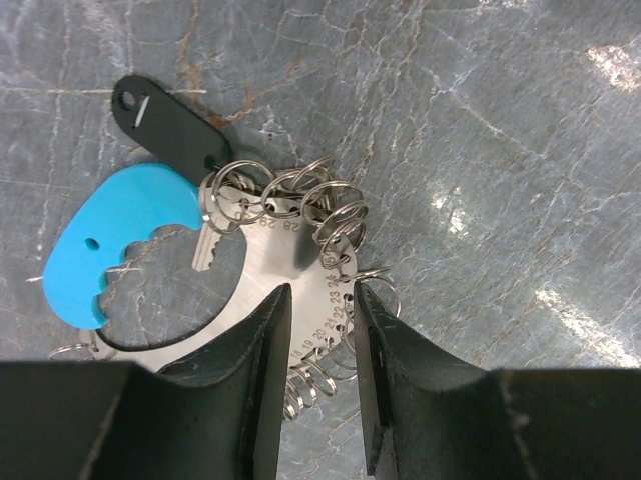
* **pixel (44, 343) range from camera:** 21.7 cm
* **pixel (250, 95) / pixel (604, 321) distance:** 15.9 cm
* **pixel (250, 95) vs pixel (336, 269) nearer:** pixel (250, 95)
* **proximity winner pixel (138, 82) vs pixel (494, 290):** pixel (138, 82)
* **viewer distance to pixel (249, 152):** 13.9 cm
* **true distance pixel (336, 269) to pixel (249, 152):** 5.6 cm
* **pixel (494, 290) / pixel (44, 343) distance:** 23.6 cm
